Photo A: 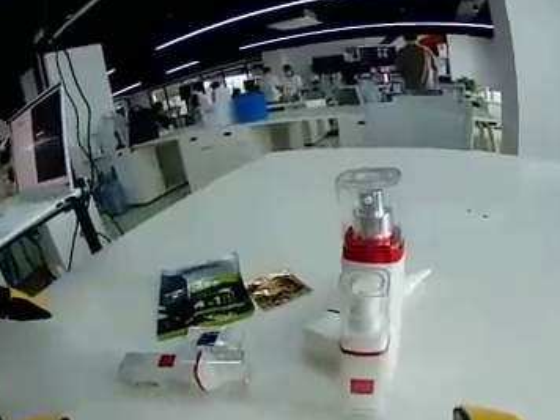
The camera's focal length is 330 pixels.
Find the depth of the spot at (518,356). about 8.6 inches
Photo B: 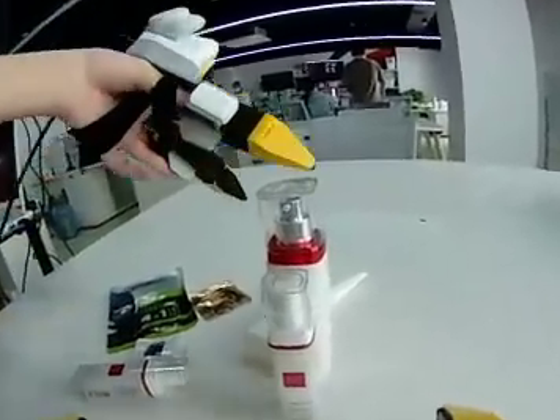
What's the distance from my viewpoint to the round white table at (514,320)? about 10.9 inches
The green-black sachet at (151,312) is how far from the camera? about 15.0 inches
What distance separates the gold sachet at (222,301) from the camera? about 15.4 inches
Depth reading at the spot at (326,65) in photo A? about 191.8 inches
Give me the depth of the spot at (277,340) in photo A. about 11.8 inches
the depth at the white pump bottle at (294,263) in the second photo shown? about 8.3 inches
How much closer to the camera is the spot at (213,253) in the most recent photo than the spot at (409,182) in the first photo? 6.8 inches
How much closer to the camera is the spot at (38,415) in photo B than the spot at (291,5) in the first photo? 155.9 inches
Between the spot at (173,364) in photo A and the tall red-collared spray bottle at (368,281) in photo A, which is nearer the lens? the tall red-collared spray bottle at (368,281) in photo A
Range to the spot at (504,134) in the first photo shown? about 93.6 inches
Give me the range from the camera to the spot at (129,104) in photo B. about 9.1 inches
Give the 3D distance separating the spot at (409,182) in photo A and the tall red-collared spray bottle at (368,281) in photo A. about 23.5 inches
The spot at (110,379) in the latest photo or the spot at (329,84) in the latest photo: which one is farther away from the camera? the spot at (329,84) in the latest photo
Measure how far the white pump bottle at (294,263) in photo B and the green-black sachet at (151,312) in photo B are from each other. about 10.2 inches
